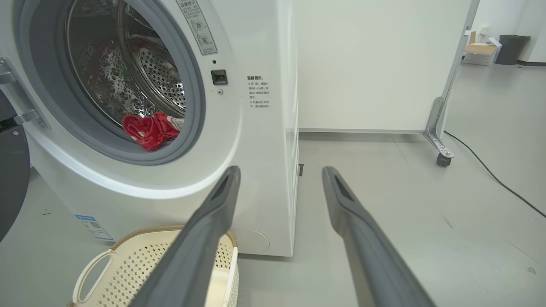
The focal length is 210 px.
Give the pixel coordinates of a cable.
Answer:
(490, 175)

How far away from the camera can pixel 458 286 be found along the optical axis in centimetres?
43.3

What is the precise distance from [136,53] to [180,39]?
456 mm

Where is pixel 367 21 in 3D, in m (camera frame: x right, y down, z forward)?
(0.307, -0.424, 0.665)

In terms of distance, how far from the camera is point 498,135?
918 mm

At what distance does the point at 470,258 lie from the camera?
0.482 metres

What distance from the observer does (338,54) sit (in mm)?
740

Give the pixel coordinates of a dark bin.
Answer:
(512, 49)

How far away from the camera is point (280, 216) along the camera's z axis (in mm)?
407

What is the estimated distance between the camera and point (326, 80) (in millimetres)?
801

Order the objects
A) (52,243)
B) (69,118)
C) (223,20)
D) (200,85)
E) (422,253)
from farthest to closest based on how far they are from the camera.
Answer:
1. (52,243)
2. (422,253)
3. (69,118)
4. (200,85)
5. (223,20)

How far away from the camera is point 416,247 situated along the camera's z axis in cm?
51.6

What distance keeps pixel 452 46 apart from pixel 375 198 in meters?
0.564

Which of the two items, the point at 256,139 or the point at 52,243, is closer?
the point at 256,139

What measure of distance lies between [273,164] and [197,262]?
0.278 meters

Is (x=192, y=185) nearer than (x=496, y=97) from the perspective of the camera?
Yes

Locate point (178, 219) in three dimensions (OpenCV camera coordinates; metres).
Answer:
(-0.199, 0.144, 0.450)

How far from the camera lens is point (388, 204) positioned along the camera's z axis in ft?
2.103

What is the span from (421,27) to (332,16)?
284mm
